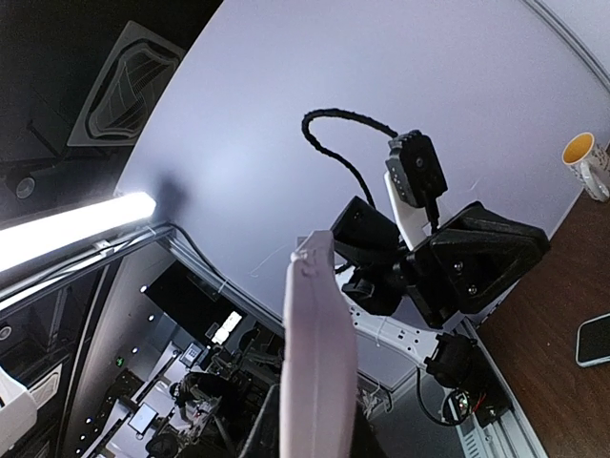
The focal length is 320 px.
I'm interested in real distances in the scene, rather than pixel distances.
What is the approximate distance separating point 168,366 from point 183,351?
30.4 centimetres

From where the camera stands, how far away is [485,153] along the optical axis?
62.8 cm

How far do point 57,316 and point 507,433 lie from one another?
15.756 feet

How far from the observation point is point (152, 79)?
82.89 inches

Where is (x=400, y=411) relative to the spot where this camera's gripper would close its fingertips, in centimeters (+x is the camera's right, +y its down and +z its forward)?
(21.8, 39.3, 58.3)

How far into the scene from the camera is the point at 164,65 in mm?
2119

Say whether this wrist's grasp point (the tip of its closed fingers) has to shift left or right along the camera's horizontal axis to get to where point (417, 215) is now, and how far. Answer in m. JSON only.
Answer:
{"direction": "right", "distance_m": 0.086}

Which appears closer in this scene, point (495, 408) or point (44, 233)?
point (44, 233)

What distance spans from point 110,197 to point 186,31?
229.9 centimetres

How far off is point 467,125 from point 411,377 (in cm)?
62.1

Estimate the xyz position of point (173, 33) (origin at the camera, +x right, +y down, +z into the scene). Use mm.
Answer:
(-1063, -1504, 2070)

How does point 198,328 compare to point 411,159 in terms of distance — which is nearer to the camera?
point 411,159

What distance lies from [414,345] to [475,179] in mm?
381

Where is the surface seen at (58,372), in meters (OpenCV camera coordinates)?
(-3.783, 2.199, 3.500)

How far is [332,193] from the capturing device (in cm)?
69.0

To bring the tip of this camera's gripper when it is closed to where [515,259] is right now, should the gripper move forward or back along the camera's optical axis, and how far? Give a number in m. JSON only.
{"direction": "forward", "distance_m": 0.080}

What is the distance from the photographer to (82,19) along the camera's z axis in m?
1.384

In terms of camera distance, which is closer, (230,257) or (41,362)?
(230,257)

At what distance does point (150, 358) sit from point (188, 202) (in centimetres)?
523.9

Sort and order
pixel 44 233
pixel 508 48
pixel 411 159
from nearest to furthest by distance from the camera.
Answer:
pixel 411 159 → pixel 44 233 → pixel 508 48

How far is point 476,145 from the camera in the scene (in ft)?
2.061

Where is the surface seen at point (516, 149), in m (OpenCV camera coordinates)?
(0.466, -0.174, 0.615)

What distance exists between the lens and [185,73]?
669mm

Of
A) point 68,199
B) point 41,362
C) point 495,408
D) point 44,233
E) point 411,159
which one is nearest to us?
point 411,159

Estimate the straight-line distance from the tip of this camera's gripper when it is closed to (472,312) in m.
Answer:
0.169

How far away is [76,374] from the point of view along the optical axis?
3.829 meters

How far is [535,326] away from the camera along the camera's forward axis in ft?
1.597
